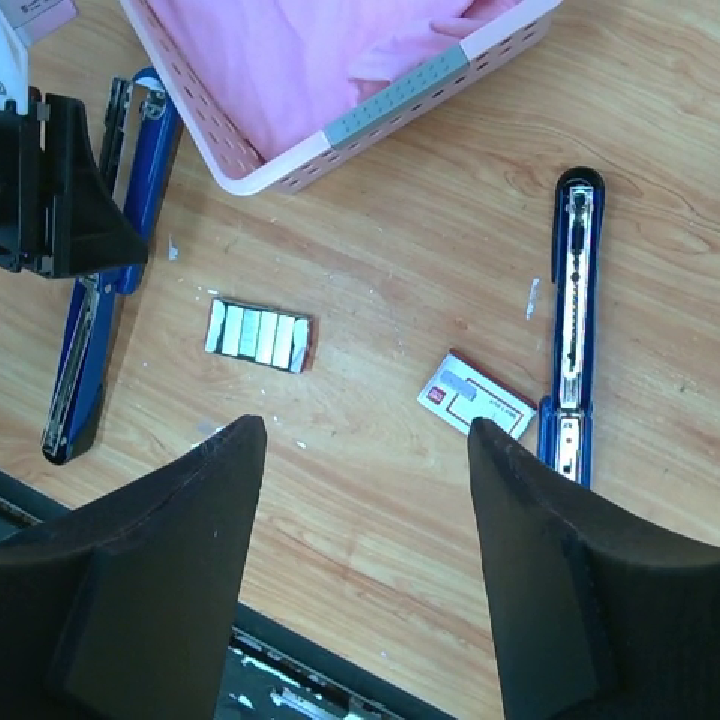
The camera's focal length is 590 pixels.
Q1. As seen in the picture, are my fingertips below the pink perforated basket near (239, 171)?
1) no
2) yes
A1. 2) yes

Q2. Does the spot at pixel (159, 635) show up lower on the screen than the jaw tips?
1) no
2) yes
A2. 2) yes

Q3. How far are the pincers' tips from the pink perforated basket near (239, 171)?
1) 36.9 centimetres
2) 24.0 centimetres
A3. 2) 24.0 centimetres

